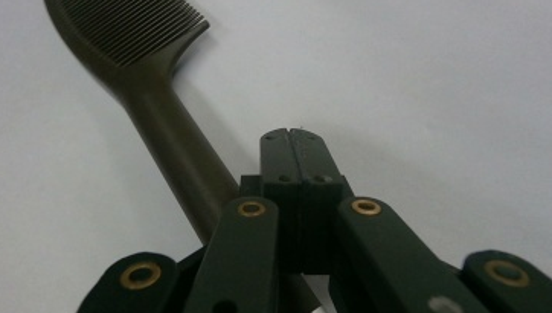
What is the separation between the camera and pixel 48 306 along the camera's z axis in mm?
117

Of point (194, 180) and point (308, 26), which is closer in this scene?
point (194, 180)

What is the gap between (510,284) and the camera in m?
0.055

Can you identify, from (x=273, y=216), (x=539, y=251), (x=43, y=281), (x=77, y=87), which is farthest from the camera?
(x=77, y=87)

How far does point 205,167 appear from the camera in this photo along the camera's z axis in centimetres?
9.6

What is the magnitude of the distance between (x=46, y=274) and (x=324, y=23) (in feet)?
0.463

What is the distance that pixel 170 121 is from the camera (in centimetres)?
10.3

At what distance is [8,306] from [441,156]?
0.163 metres

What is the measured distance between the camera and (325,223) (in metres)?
0.079

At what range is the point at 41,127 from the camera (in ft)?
0.462

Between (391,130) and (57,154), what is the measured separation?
0.432 ft

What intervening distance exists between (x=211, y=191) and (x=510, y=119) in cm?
9.2

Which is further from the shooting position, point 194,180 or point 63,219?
point 63,219

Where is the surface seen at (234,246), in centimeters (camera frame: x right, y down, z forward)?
(-0.8, 1.7, 6.1)

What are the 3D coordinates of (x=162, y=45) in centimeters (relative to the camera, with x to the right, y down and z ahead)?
(-4.1, -4.0, 11.9)

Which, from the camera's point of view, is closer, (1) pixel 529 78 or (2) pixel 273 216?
(2) pixel 273 216

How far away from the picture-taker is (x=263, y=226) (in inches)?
2.62

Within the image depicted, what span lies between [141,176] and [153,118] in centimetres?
3.0

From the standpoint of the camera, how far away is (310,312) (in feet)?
0.272

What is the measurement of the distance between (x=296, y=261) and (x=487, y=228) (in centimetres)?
5.7

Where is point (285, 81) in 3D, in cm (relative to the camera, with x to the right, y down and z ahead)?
(0.3, -2.7, 12.3)

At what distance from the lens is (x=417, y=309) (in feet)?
0.157

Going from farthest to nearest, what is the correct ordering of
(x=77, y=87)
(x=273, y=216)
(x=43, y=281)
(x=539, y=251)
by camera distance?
1. (x=77, y=87)
2. (x=43, y=281)
3. (x=539, y=251)
4. (x=273, y=216)
